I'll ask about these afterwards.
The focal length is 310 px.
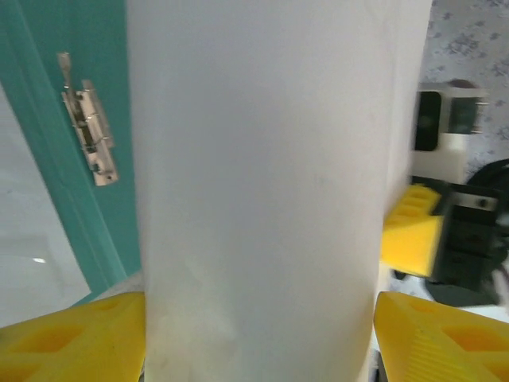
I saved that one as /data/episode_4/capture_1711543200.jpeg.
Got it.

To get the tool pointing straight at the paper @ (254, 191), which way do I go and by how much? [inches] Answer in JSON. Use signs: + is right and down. {"right_in": -0.1, "down_in": -1.5}
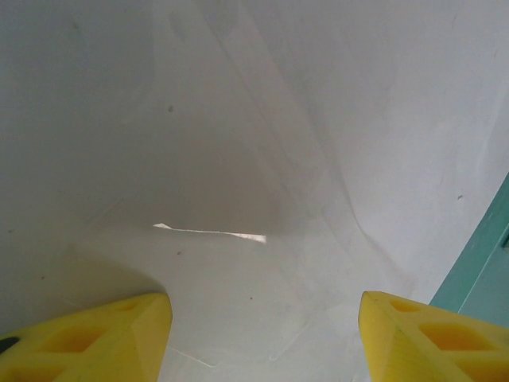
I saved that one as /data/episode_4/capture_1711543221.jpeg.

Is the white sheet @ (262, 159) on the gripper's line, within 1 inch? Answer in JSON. {"result": false}
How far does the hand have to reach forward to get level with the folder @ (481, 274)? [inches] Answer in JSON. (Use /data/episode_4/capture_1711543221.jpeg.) {"result_in": 3.4}
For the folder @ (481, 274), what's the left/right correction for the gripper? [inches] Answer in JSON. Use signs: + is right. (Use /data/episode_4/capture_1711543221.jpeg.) {"right_in": 5.5}
